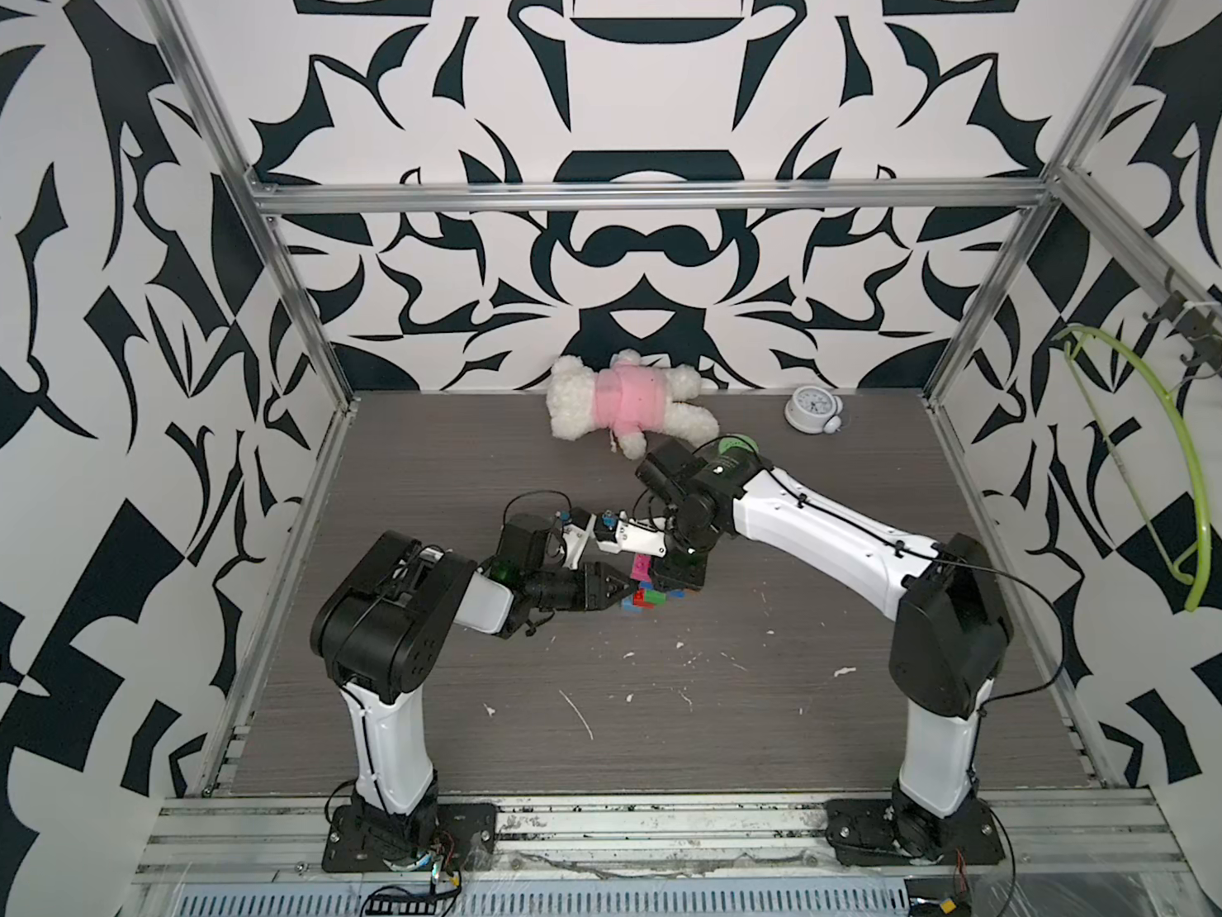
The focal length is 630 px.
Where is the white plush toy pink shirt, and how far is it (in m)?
(627, 397), 1.098 m
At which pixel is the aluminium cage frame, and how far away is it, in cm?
(1100, 874), 73.5 cm
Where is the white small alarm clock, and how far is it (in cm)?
(814, 409), 116.0 cm
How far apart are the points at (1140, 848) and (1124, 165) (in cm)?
85.9
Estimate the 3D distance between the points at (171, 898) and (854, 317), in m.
1.29
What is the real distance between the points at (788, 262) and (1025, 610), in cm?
68.4
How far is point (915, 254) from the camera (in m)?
1.06
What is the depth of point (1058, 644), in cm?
95.4
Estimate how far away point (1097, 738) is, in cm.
87.3
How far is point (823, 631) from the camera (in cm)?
92.7
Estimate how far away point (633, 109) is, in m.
0.87
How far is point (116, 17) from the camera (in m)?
0.71
